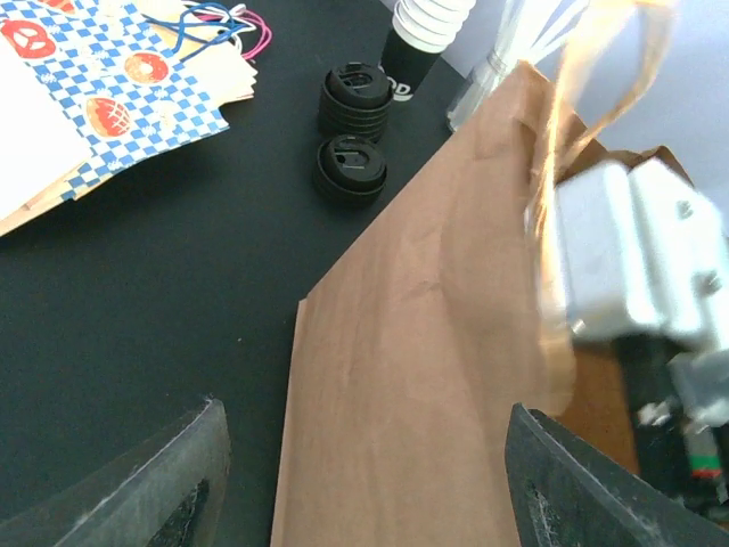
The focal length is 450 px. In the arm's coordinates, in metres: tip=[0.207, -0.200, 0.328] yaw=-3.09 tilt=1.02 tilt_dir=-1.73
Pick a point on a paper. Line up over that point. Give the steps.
Paper: at (41, 145)
Going straight down, the gripper lands at: (237, 510)
Error right in the picture: about -0.214 m
Error up in the picture: about 0.266 m
Picture right, in the arm's axes = (cos(yaw), sin(yaw)) = (cos(-3.09), sin(-3.09)) = (-0.999, -0.052)
Picture up, in the arm's axes = (-sin(yaw), cos(yaw)) = (0.052, -0.999)
Move = error right * picture right + error up * picture up = -0.214 * (-0.999, -0.052) + 0.266 * (0.052, -0.999) = (0.228, -0.255) m
Target = tip + move = (0.207, -0.200) + (0.228, -0.255) = (0.435, -0.455) m
Distance to move = sqrt(0.228^2 + (-0.255)^2) = 0.342 m
Lined up to begin with (within 0.02 m)? 0.342 >= 0.02, so no
